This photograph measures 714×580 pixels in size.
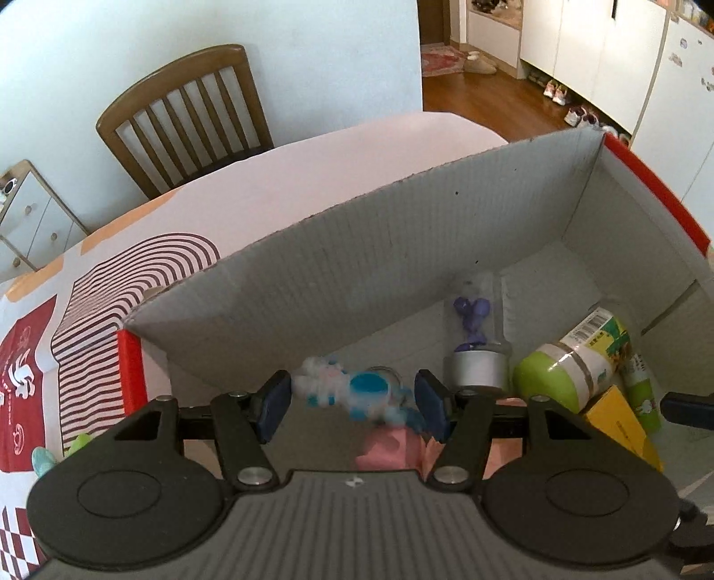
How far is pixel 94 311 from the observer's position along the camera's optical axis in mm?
253

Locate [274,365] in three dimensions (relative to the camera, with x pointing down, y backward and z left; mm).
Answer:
(41, -194, 47)

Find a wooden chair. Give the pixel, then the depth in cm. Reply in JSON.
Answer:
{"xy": [188, 116], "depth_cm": 78.7}

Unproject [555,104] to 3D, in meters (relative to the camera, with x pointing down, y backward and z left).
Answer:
(-1.271, -1.624, -1.332)

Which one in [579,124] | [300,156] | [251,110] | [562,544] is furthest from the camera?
[579,124]

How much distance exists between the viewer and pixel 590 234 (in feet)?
0.632

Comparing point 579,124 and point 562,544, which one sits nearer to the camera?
point 562,544

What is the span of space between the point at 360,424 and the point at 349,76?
102.3 cm

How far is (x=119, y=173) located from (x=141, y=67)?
36.3cm

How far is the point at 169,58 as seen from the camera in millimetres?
623

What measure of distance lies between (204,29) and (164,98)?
0.227 metres

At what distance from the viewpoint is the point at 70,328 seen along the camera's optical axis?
24.7 centimetres

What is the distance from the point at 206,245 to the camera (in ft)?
0.884

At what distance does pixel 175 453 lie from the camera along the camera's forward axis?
62mm

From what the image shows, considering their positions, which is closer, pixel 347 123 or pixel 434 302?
pixel 434 302

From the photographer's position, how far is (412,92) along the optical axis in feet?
3.236

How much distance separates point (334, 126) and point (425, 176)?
3.365 ft

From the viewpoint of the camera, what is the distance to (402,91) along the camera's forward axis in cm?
97.5

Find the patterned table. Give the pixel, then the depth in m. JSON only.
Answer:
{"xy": [134, 277], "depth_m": 0.268}
